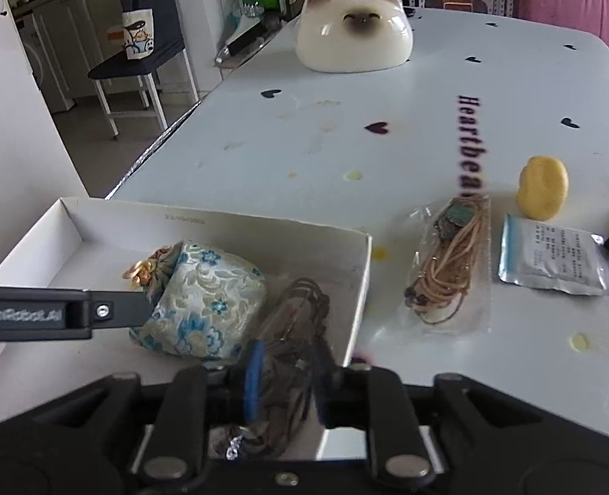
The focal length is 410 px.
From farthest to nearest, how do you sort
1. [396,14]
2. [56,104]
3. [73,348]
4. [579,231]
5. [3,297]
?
[56,104] → [396,14] → [579,231] → [73,348] → [3,297]

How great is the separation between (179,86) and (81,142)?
67.5 centimetres

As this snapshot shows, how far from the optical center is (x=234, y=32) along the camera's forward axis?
2.016 meters

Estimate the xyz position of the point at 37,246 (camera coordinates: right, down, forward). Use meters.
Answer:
(-0.227, 0.000, 0.299)

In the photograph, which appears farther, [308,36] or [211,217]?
[308,36]

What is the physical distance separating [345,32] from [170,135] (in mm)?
274

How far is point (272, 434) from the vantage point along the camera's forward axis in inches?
8.06

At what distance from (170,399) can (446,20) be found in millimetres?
888

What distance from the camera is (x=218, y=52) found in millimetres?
2005

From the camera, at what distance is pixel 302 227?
263 millimetres

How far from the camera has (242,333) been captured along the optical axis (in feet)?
0.806

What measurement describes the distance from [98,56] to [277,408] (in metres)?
2.641

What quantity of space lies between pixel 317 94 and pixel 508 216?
307 millimetres

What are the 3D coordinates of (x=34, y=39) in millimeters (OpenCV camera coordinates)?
(-1838, -1435, 2110)

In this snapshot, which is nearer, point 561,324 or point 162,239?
point 561,324

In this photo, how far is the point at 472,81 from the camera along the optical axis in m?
0.511

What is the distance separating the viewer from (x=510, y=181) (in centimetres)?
35.2

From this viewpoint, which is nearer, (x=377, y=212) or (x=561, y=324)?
(x=561, y=324)

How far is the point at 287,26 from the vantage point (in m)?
0.765

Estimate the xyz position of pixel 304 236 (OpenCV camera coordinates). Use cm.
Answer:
(0.0, -0.7, 26.7)

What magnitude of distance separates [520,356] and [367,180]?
0.207 m

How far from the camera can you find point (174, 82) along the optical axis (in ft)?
7.052

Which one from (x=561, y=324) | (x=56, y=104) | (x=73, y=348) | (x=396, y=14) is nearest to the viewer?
(x=561, y=324)
